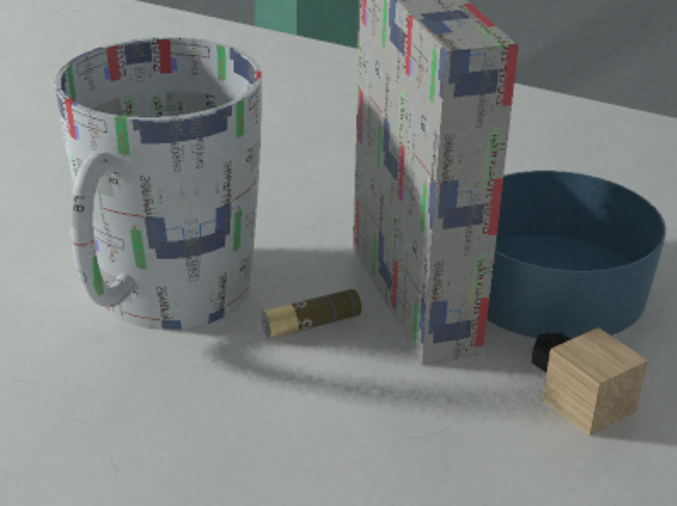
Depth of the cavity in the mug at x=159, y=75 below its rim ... 4.5 inches
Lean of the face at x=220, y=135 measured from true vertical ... 2°
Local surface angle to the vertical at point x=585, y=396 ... 0°
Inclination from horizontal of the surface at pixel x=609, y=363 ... 0°
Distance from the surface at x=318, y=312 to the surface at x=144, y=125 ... 5.2 inches
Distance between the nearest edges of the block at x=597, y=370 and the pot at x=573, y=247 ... 1.1 inches
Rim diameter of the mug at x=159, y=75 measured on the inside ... 3.6 inches
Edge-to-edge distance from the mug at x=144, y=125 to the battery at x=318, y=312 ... 0.8 inches
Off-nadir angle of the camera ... 58°
